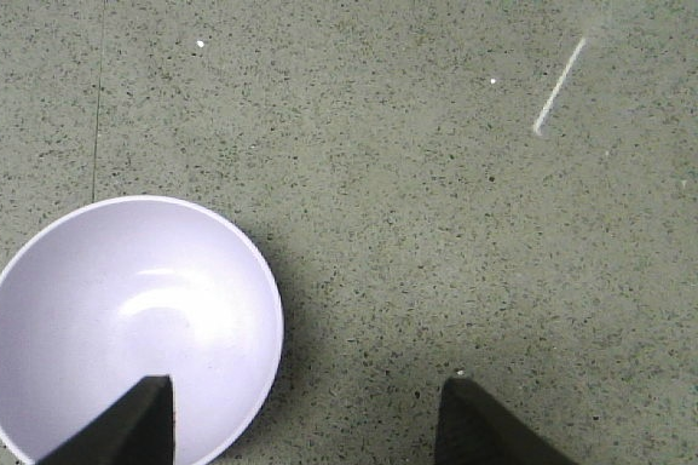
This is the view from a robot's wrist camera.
how far ahead along the gripper direction is the bowl at (131, 328)
a. 3 inches b. 7 inches c. 34 inches d. 15 inches
=> b.
Which way must you shift to be aligned with the bowl at (131, 328): left or right?
a. left b. right
=> a.
